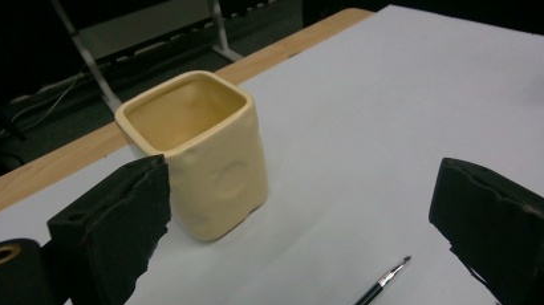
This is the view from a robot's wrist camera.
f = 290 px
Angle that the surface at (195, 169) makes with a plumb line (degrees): 1 degree
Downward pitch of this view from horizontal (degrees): 45 degrees
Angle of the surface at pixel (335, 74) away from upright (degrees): 90 degrees
